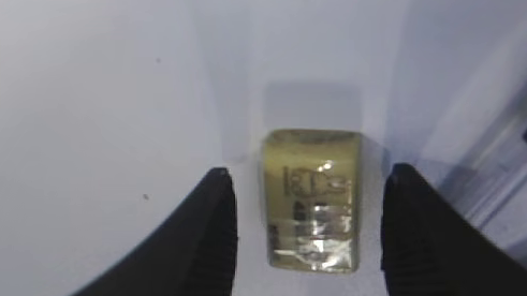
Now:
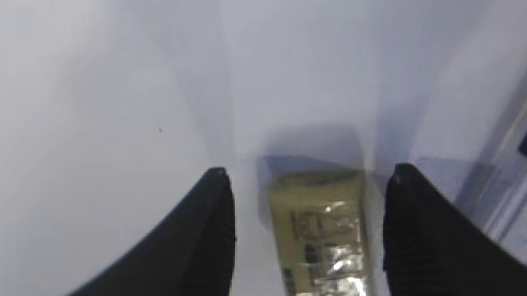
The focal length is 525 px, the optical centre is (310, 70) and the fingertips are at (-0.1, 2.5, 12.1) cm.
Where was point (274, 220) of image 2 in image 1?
[265, 173]
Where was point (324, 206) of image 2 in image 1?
[319, 165]
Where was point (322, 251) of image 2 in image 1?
[311, 210]
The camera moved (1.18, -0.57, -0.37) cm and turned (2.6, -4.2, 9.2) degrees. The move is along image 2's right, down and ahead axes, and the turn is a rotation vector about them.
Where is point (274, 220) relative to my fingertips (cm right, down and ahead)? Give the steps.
Match in image 1: (265, 173)
Lens distortion: small
Corrected for the turn = (265, 173) rotated by (-2.6, 4.2, -9.2) degrees = (322, 200)
Parallax in x = 322 − 274 = 48 px
Pixels from centre = 322 − 310 = 12 px
Depth = (focal length × move right − pixels from centre × move ahead) / parallax = (525 × 1.18 − 12 × (-0.37)) / 48 = (619.5 − (-4.44)) / 48 = 623.94 / 48 = 13.0 cm
Right of the camera = (x − centre x) × depth / focal length = (274 − 310) × 13.0 / 525 = -0.9 cm
Down from the camera = (y − centre y) × depth / focal length = (220 − 70) × 13.0 / 525 = 3.7 cm
From the fingertips = (right, down, depth) − fingertips = (-0.9, 3.7, 13.0) − (-0.1, 2.5, 12.1) = (-0.8, 1.2, 0.9) cm
Is that point where the fingertips would close? maybe
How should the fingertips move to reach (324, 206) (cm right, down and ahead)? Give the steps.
Match in image 1: (319, 165)
Lens distortion: small
Corrected for the turn = (319, 165) rotated by (-2.6, 4.2, -9.2) degrees = (375, 184)
Parallax in x = 375 − 324 = 51 px
Pixels from centre = 375 − 310 = 65 px
Depth = (focal length × move right − pixels from centre × move ahead) / parallax = (525 × 1.18 − 65 × (-0.37)) / 51 = (619.5 − (-24.05)) / 51 = 643.55 / 51 = 12.6 cm
Right of the camera = (x − centre x) × depth / focal length = (324 − 310) × 12.6 / 525 = 0.3 cm
Down from the camera = (y − centre y) × depth / focal length = (206 − 70) × 12.6 / 525 = 3.3 cm
From the fingertips = (right, down, depth) − fingertips = (0.3, 3.3, 12.6) − (-0.1, 2.5, 12.1) = (0.4, 0.8, 0.5) cm
Is that point where the fingertips would close? yes
